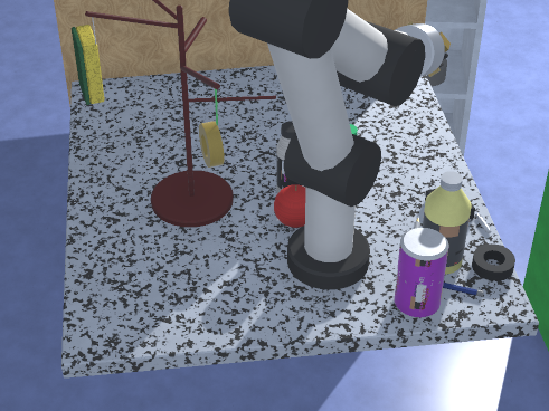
far object pixel x=278, y=115 vs the bottle @ x=450, y=217: Pixel x=278, y=115.
pixel x=409, y=237 distance from viewpoint: 143 cm.
distance camera to the can @ x=420, y=271: 142 cm.
pixel x=289, y=200 depth (from camera): 159 cm.
d_depth(pixel x=389, y=1, pixel x=322, y=174): 54 cm.
camera-to-pixel x=314, y=22 distance: 114 cm.
distance from the can @ x=420, y=271 to pixel x=389, y=1: 70 cm.
camera-to-pixel x=356, y=9 distance: 194 cm.
